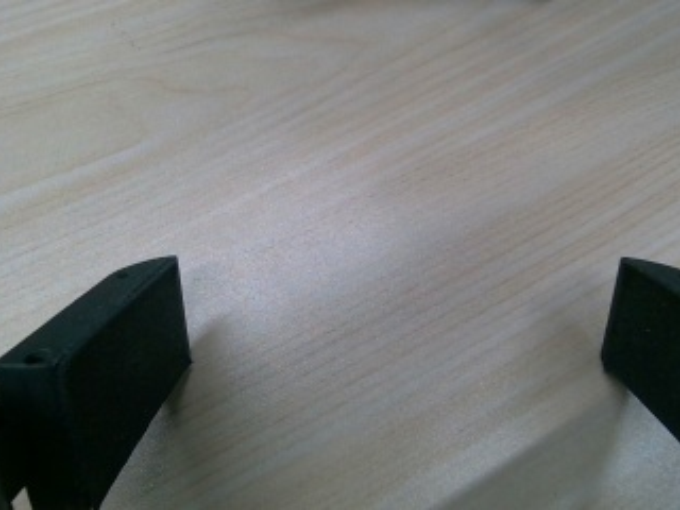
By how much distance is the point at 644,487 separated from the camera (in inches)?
4.67

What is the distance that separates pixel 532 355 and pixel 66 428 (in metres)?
0.117

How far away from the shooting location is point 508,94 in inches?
7.00

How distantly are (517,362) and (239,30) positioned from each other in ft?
0.548

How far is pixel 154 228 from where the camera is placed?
15.2 cm

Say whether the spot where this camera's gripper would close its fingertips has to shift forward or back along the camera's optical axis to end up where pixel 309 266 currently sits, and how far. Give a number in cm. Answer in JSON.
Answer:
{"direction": "forward", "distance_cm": 3.3}

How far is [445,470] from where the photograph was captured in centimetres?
12.1

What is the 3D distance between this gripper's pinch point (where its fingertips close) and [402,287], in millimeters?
30

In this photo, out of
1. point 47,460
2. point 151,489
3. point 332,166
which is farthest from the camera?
point 332,166

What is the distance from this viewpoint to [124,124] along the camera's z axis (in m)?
0.171

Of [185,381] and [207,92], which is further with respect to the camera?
[207,92]

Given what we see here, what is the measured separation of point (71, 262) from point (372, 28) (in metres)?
0.146

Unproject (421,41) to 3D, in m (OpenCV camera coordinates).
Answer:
(0.034, -0.089, 0.190)

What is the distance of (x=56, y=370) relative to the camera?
0.206 ft

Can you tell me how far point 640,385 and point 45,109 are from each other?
0.207 meters

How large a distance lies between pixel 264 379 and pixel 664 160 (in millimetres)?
160

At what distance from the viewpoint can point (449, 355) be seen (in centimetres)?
13.4

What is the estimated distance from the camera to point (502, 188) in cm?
15.9

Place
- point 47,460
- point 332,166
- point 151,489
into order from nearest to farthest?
point 47,460, point 151,489, point 332,166

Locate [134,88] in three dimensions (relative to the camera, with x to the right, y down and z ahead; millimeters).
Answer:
(-79, -64, 179)

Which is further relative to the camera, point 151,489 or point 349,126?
point 349,126

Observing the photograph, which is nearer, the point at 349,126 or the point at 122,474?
the point at 122,474

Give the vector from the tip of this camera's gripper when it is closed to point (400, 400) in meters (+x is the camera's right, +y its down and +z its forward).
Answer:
(0.004, 0.033, 0.015)

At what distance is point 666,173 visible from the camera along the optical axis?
0.532 ft

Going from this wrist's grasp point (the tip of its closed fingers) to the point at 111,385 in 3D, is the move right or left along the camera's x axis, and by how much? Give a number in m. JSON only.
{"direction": "left", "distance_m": 0.050}

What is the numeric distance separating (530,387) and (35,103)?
0.199 m

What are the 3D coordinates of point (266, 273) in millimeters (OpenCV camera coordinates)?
(-23, 6, 145)
